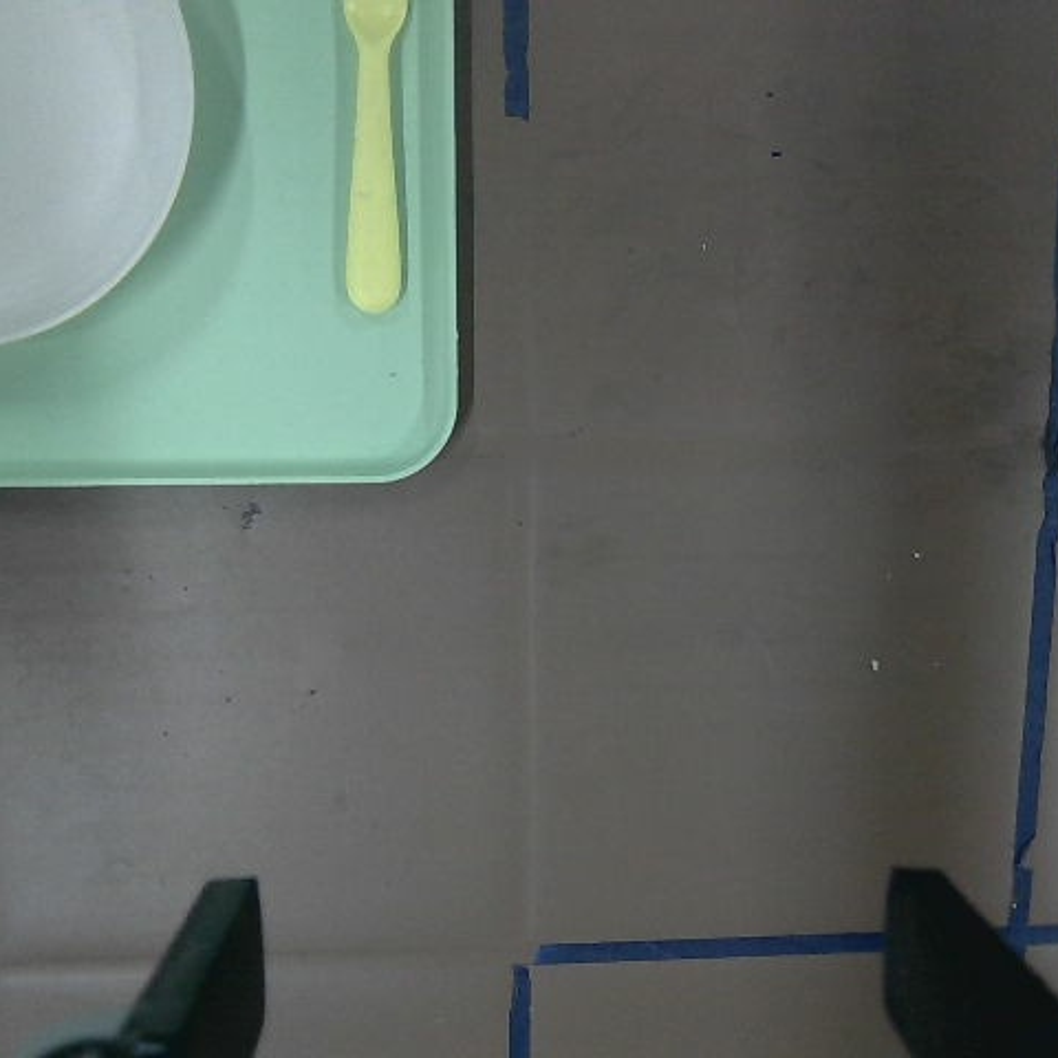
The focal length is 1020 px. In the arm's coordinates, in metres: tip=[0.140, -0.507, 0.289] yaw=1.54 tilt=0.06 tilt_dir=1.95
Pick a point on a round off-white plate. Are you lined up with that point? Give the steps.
Round off-white plate: pixel (73, 89)
Going straight down, the gripper lands at: (491, 611)
Error right in the picture ≈ -0.163 m
Error up in the picture ≈ 0.217 m
Picture right, in the arm's axes = (cos(yaw), sin(yaw)) = (cos(1.54), sin(1.54)) = (0.031, 1.000)
Picture up, in the arm's axes = (-sin(yaw), cos(yaw)) = (-1.000, 0.031)
Move = error right · picture right + error up · picture up = -0.163 · (0.031, 1.000) + 0.217 · (-1.000, 0.031) = (-0.222, -0.156) m
Target = tip + move = (0.140, -0.507) + (-0.222, -0.156) = (-0.082, -0.663) m
Length of the move = √((-0.222)² + (-0.156)²) = 0.271 m
Lined up (within 0.02 m)? 0.271 ≥ 0.02, so no
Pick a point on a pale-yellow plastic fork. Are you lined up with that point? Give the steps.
Pale-yellow plastic fork: pixel (386, 270)
Going straight down, the gripper lands at: (491, 611)
Error right in the picture ≈ -0.041 m
Error up in the picture ≈ 0.146 m
Picture right, in the arm's axes = (cos(yaw), sin(yaw)) = (cos(1.54), sin(1.54)) = (0.031, 1.000)
Picture up, in the arm's axes = (-sin(yaw), cos(yaw)) = (-1.000, 0.031)
Move = error right · picture right + error up · picture up = -0.041 · (0.031, 1.000) + 0.146 · (-1.000, 0.031) = (-0.147, -0.036) m
Target = tip + move = (0.140, -0.507) + (-0.147, -0.036) = (-0.007, -0.543) m
Length of the move = √((-0.147)² + (-0.036)²) = 0.151 m
Lined up (within 0.02 m)? 0.151 ≥ 0.02, so no
